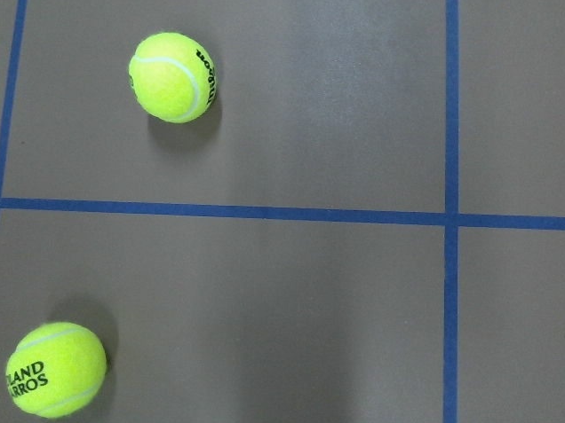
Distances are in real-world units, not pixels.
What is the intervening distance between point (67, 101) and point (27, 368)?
0.767 ft

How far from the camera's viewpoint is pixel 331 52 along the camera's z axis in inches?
13.87

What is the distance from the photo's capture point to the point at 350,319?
1.078 ft

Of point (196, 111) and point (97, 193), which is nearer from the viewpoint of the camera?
point (196, 111)

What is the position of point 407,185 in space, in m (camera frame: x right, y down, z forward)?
(0.101, -0.021, 0.333)

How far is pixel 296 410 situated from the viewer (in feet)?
1.074

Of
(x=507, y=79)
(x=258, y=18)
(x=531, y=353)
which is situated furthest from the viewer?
(x=258, y=18)

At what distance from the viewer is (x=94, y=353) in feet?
1.040

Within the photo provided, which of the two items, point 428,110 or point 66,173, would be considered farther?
point 66,173

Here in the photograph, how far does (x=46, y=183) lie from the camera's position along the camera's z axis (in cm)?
37.5

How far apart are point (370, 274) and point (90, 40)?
1.094ft

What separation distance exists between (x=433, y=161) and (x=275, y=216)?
0.448 feet

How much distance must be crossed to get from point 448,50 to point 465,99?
0.045m

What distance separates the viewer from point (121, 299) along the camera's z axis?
0.355 meters

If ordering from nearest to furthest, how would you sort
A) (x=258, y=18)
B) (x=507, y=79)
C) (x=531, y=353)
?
(x=531, y=353) → (x=507, y=79) → (x=258, y=18)

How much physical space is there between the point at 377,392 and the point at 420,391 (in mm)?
32

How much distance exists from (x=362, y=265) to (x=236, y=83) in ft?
0.625

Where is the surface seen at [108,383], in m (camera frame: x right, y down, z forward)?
(-0.148, 0.147, 0.350)

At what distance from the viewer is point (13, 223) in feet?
1.232

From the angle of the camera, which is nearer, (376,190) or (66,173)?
(376,190)

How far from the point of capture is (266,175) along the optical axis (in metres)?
0.349

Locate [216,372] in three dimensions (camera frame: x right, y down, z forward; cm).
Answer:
(-5.5, 13.3, 33.8)

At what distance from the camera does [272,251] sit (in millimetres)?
342
